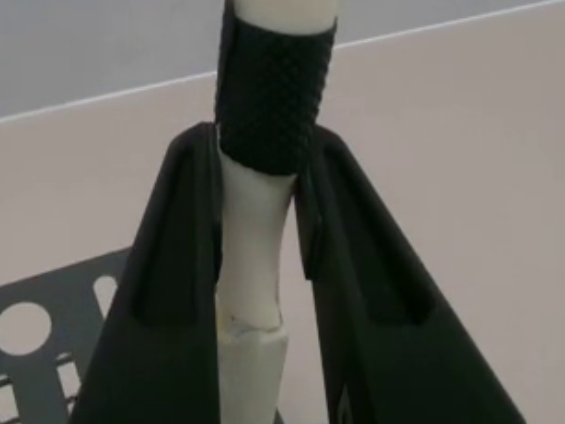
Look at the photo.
Q: please estimate depth for the surface at (547, 144)
A: approx. 476mm
Q: What distance separates the surface at (48, 124) from the camera?
A: approx. 451mm
Q: If I'm looking through this camera, how far away is the surface at (41, 152)?
A: approx. 429mm
